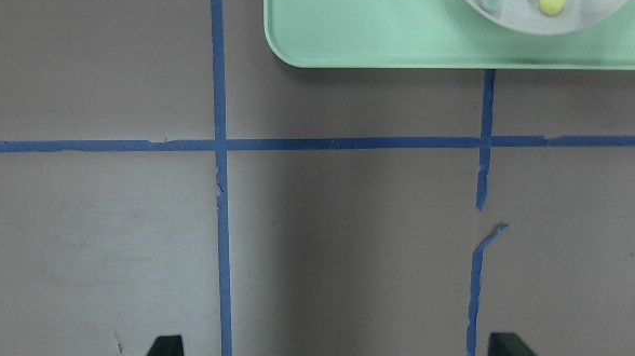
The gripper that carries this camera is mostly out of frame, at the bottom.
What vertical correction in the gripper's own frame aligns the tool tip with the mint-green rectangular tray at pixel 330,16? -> 6.1 inches up.
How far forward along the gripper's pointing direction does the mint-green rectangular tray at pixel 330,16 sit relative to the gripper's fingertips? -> Around 12.1 inches.
